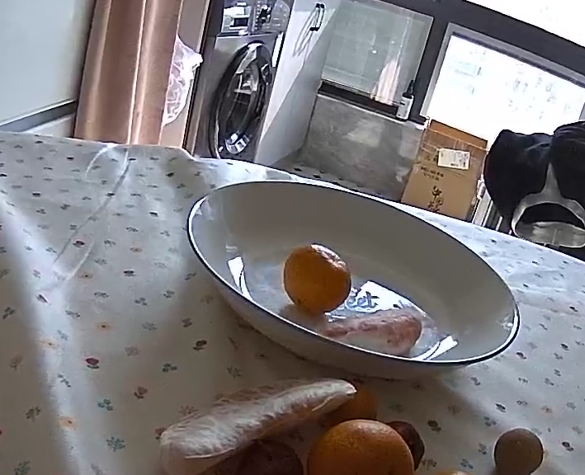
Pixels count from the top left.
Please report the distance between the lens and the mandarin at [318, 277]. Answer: About 34.9 cm.
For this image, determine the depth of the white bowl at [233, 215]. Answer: About 40.0 cm.
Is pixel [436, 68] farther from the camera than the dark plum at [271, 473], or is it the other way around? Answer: Pixel [436, 68].
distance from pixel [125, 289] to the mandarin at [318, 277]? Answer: About 11.0 cm.
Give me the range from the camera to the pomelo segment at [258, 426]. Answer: About 22.8 cm.
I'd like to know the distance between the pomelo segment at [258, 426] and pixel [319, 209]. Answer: About 24.0 cm.
